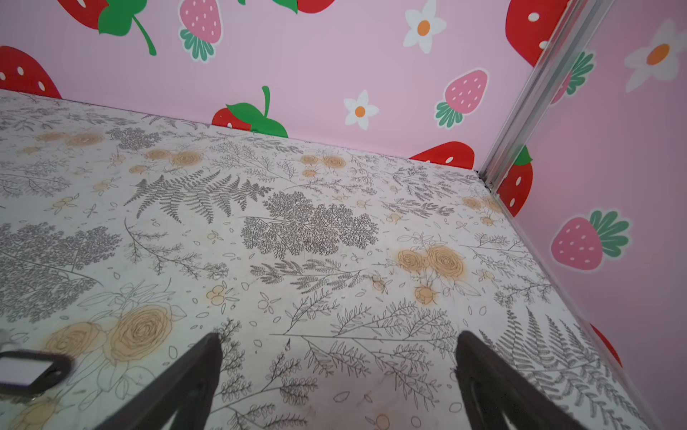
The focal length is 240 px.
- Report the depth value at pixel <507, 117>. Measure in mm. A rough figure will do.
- 429 mm
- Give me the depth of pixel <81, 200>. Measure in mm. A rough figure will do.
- 259 mm
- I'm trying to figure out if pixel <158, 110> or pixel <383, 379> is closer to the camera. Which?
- pixel <383, 379>
